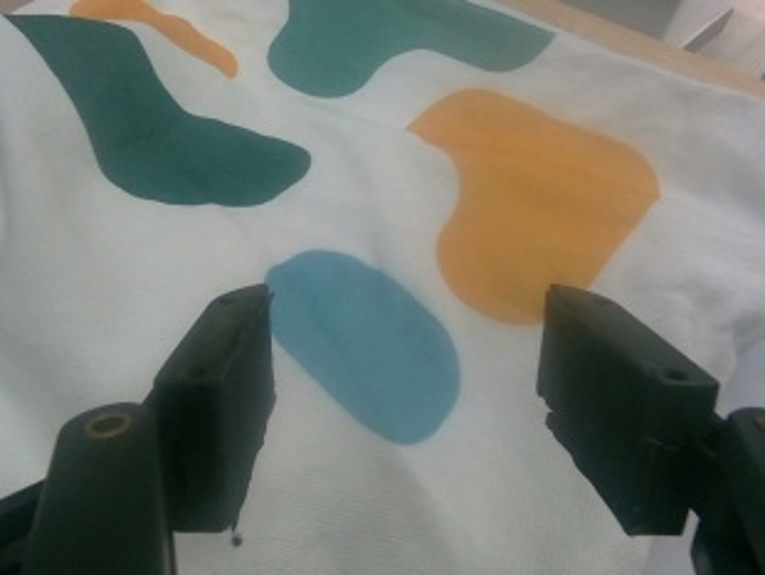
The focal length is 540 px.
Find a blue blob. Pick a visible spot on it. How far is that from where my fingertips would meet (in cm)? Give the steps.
Where the fingertips would meet: pixel (401, 337), depth ≈ 11.2 cm
Blue blob: pixel (368, 336), depth ≈ 16.5 cm
Forward = object depth − fingertip depth = 16.5 − 11.2 = 5.3 cm
Right of the fingertips ≈ -0.6 cm
Down from the fingertips ≈ 0.4 cm
Total distance = √(forward² + right² + down²) = √(5.3² + (-0.6)² + 0.4²) = 5.3 cm
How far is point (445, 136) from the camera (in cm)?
22.9
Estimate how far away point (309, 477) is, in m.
0.137
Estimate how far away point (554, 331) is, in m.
0.095
